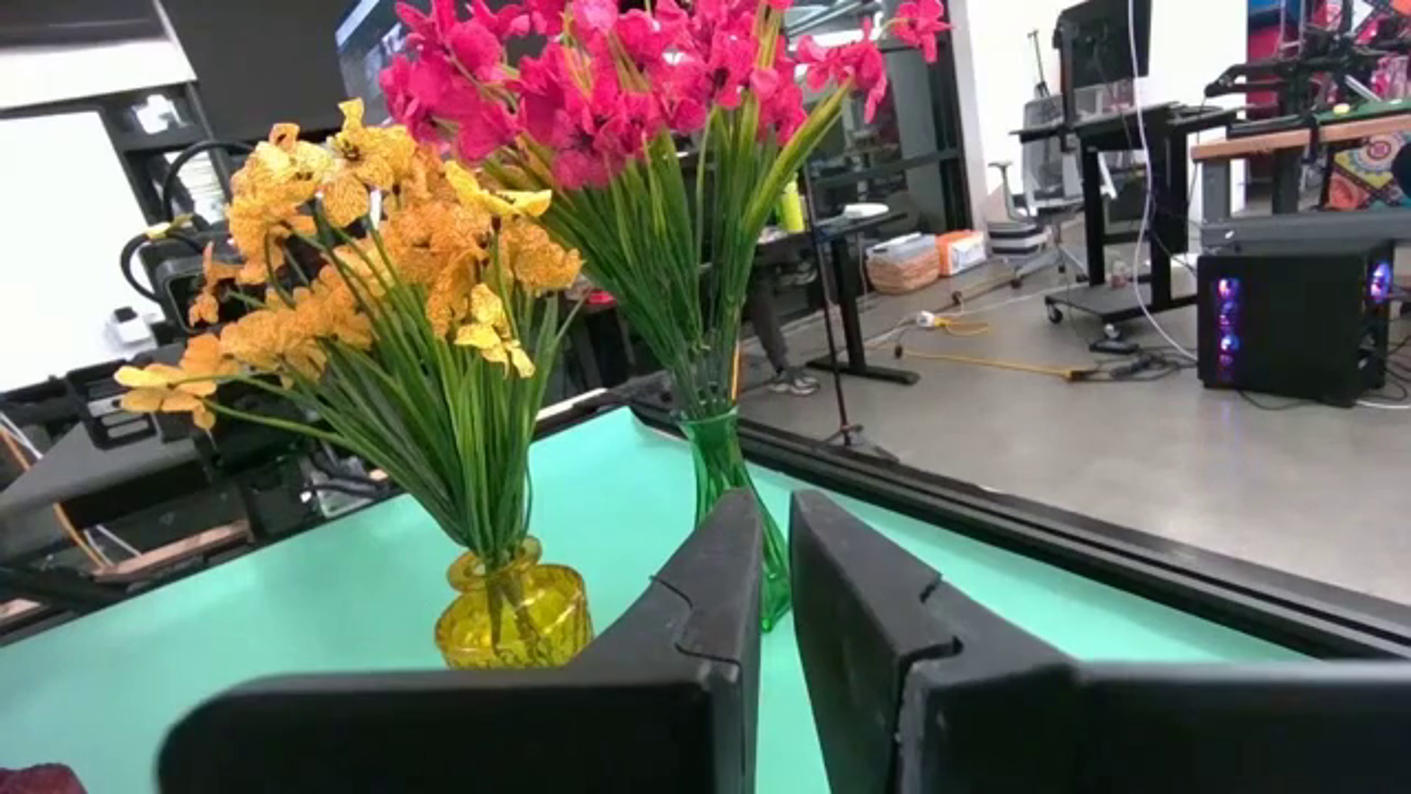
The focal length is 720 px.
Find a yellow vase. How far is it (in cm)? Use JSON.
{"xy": [516, 625], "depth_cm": 32.6}
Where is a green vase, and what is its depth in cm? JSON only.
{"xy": [722, 473], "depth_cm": 39.9}
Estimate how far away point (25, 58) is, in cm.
269.1
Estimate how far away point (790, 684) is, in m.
0.357
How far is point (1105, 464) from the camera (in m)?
2.214
